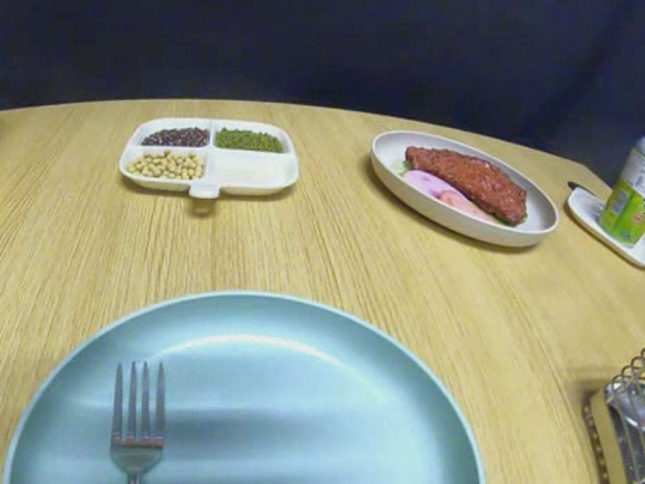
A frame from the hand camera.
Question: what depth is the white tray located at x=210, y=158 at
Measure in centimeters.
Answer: 40.2 centimetres

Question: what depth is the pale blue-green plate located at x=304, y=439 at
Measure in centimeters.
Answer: 19.7 centimetres

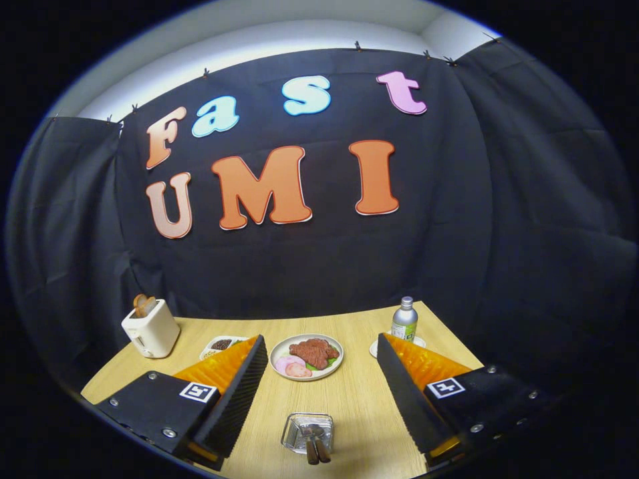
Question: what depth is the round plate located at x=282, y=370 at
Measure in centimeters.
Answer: 44.8 centimetres

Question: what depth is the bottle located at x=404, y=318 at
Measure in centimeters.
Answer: 41.6 centimetres

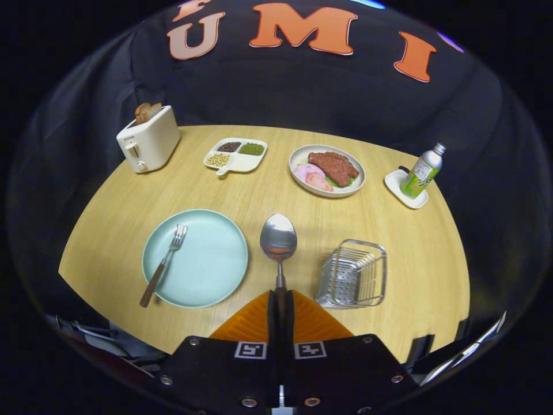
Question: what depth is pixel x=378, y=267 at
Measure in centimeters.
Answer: 30.5 centimetres

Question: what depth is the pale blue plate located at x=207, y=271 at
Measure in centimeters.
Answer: 29.8 centimetres

